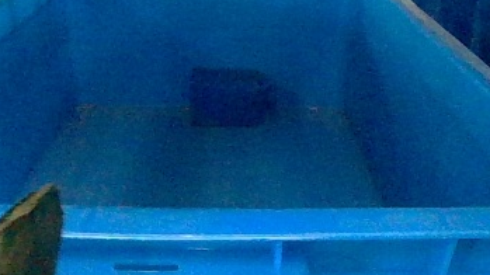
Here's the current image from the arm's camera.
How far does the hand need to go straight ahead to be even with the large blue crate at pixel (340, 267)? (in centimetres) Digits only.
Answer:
5.0
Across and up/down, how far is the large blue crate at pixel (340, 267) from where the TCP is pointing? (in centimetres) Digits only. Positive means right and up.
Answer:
(2.6, -7.2)
